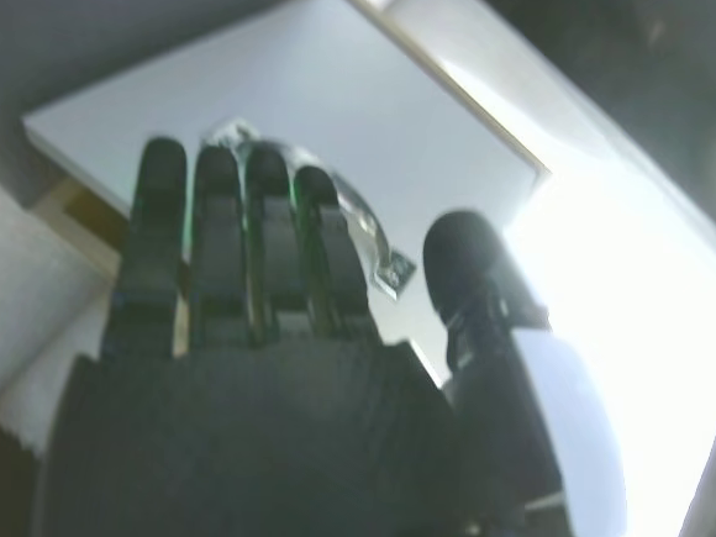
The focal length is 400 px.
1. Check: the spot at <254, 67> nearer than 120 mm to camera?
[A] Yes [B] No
[B] No
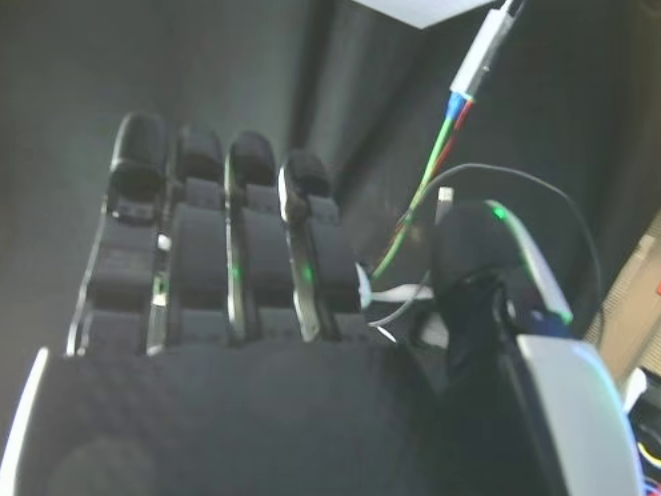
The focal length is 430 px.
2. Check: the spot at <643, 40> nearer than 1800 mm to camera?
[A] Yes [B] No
[A] Yes
